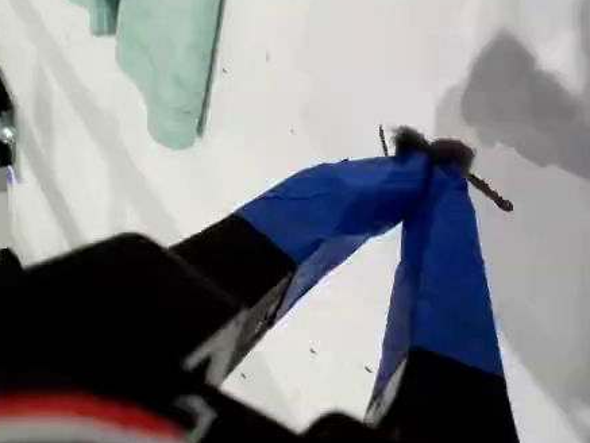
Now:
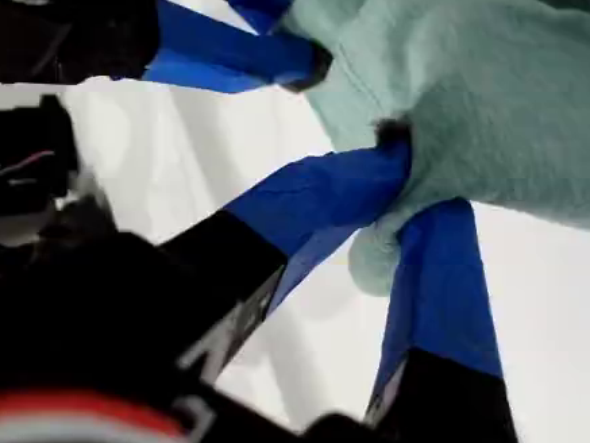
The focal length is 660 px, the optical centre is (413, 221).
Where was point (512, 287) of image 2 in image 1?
[156, 163]
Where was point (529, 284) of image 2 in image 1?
[161, 151]
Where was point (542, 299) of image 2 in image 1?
[169, 156]
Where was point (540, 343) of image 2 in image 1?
[182, 196]
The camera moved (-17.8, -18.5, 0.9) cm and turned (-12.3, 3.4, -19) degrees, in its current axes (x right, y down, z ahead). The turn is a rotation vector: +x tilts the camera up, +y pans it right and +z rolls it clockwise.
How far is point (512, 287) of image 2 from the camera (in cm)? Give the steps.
In image 1: (156, 163)
Lens distortion: small
Without the rotation = (156, 163) rotated by (12.3, -3.4, 19) degrees = (154, -82)
Shift in y = -82 - 287 = -369 px
Pixels from centre = -82 - 221 = -303 px
Depth = (focal length × move down - pixels from centre × move ahead) / shift = (660 × (-18.5) - (-303) × 0.9) / (-369) = (-12210 - (-272.7)) / (-369) = -11937.3 / (-369) = 32.4 cm
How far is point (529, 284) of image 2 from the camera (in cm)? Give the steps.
In image 1: (161, 151)
Lens distortion: small
Without the rotation = (161, 151) rotated by (12.3, -3.4, 19) degrees = (163, -93)
Shift in y = -93 - 284 = -377 px
Pixels from centre = -93 - 221 = -314 px
Depth = (focal length × move down - pixels from centre × move ahead) / shift = (660 × (-18.5) - (-314) × 0.9) / (-377) = (-12210 - (-282.6)) / (-377) = -11927.4 / (-377) = 31.6 cm
